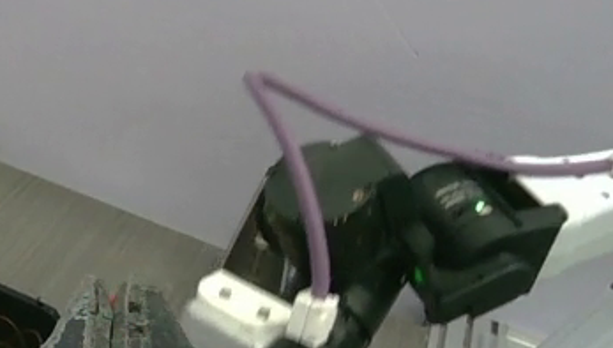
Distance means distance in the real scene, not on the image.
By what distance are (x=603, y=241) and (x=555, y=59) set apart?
0.389m

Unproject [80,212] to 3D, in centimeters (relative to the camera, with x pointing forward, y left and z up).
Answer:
(98.0, 30.0, -5.1)

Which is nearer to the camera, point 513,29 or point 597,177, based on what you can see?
point 597,177

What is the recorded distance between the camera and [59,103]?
3.273ft

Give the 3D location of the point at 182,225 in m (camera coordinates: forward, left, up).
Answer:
(1.018, 0.167, -0.069)

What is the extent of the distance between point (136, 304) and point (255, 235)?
26.3 centimetres

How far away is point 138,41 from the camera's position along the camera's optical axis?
0.928 m

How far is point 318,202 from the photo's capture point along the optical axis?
37.2cm

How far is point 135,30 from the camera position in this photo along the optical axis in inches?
36.32

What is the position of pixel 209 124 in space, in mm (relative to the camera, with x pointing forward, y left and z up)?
(962, 124, 62)

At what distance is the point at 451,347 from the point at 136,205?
44.0 cm

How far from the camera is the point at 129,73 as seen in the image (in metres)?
0.952

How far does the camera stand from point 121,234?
0.968 meters

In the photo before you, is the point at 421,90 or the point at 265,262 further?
the point at 421,90

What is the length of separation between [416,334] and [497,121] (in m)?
0.275

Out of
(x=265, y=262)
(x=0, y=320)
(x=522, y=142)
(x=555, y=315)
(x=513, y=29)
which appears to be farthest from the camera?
(x=555, y=315)

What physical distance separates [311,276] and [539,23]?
557 millimetres

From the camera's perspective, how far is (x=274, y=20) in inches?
34.62

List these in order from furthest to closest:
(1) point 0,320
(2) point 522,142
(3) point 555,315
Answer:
(3) point 555,315 > (2) point 522,142 > (1) point 0,320

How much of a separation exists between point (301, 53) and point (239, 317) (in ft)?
1.955

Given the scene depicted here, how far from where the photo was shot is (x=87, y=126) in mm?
1005

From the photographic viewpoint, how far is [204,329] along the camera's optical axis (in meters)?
0.334

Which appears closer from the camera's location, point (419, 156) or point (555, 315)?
point (419, 156)
